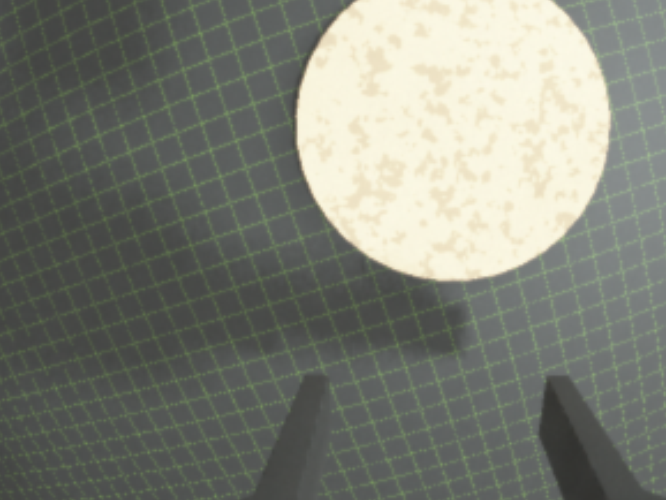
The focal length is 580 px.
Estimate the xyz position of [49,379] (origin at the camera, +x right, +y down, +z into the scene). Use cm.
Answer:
(-10.2, 4.7, 18.9)

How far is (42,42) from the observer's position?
15.7 cm

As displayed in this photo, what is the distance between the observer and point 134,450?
19.4 cm

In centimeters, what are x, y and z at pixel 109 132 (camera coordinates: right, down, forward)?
(-6.7, -3.4, 16.3)

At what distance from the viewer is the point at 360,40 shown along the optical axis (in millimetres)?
146

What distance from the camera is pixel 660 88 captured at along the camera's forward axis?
0.479 ft

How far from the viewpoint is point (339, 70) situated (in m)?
0.149

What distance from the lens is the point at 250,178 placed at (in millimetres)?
163

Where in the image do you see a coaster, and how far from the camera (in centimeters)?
[452, 123], 15.1 centimeters

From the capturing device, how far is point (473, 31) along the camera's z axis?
143 mm

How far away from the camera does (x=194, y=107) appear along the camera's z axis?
159 mm
